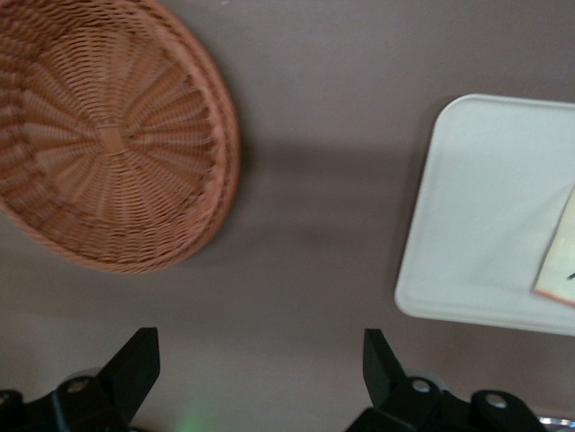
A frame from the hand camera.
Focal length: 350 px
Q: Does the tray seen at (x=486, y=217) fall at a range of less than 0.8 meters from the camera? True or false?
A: true
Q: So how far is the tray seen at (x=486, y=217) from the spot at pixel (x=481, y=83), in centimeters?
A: 14.6 centimeters
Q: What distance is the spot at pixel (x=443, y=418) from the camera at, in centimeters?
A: 9.8 centimeters
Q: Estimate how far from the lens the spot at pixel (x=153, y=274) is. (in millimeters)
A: 463 millimeters
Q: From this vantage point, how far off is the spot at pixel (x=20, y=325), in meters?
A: 0.516 meters
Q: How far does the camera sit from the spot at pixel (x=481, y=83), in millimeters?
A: 346 millimeters
